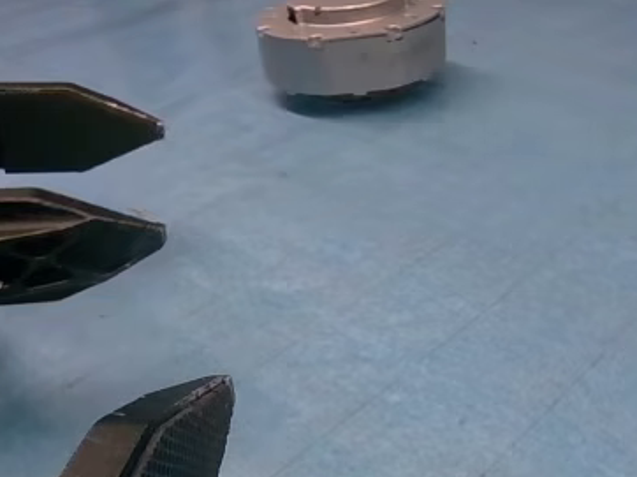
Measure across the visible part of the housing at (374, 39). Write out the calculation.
Real size ≈ 9.7 cm
Edge pixels: (257, 39), (444, 39)
Apparent size = 444 − 257 = 187 px
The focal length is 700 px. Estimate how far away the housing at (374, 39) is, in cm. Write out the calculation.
Distance from the camera = focal length × real size ÷ apparent size = 700 × 9.7 ÷ 187 = 36.3 cm
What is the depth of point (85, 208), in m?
0.17
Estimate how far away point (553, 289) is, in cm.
23.3
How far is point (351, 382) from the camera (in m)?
0.21
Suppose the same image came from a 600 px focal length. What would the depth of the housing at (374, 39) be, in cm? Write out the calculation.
Distance from the camera = focal length × real size ÷ apparent size = 600 × 9.7 ÷ 187 = 31.1 cm
